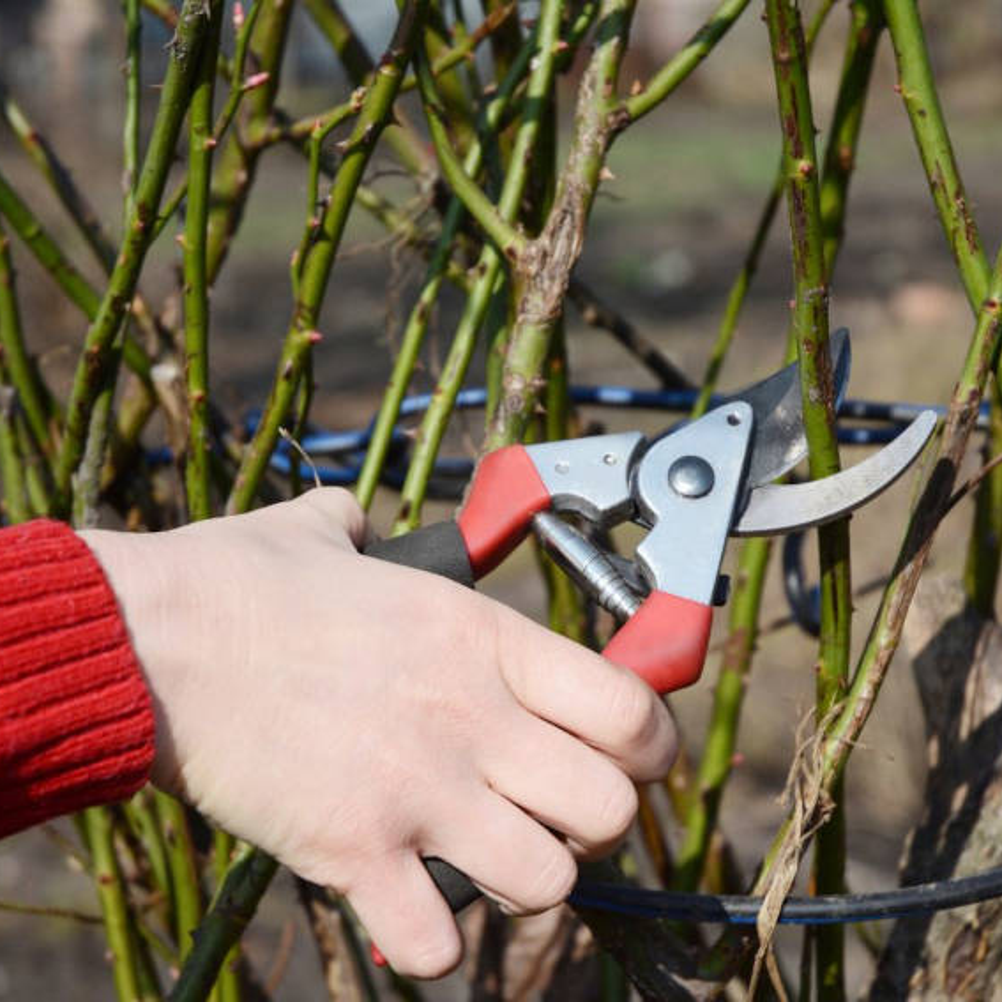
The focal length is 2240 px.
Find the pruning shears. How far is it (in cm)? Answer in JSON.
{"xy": [674, 516], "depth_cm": 52.9}
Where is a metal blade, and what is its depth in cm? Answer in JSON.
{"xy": [833, 488], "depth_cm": 51.8}
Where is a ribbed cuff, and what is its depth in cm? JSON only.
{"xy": [46, 674], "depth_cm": 44.9}
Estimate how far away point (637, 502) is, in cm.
53.4
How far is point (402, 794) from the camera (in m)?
0.461
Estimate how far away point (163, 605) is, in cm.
45.9
